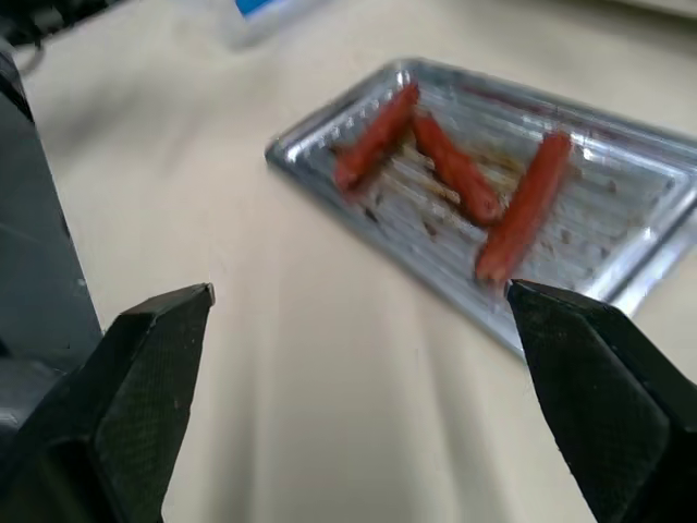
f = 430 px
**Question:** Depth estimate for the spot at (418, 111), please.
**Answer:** 29.2 cm.

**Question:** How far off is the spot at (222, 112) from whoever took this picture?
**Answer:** 37.1 cm.

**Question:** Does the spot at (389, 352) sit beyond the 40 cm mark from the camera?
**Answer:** No.

